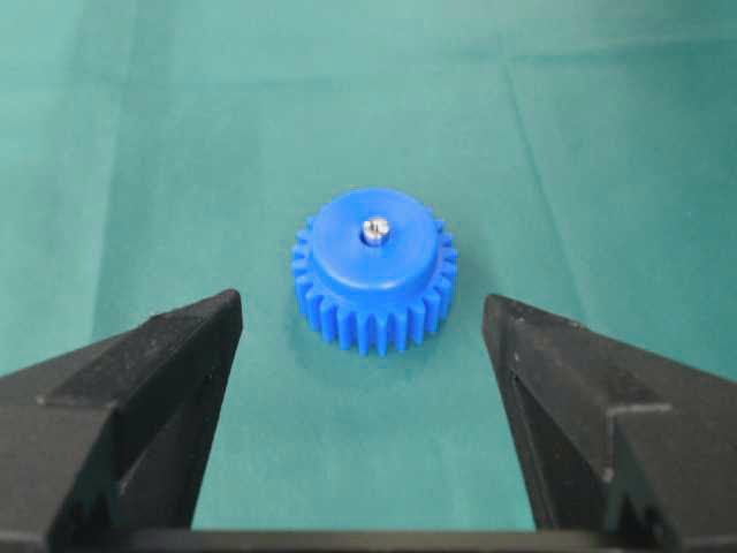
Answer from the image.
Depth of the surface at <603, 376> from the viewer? 0.105 m
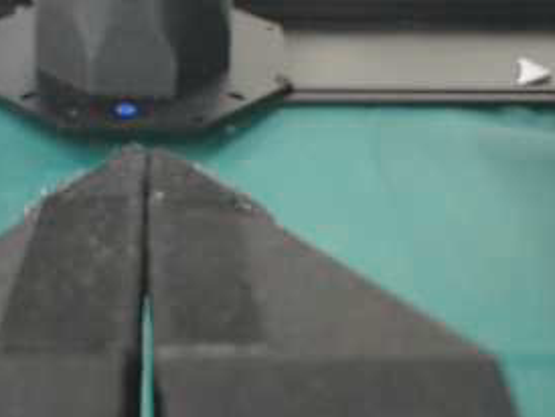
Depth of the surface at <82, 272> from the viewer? 0.111 m
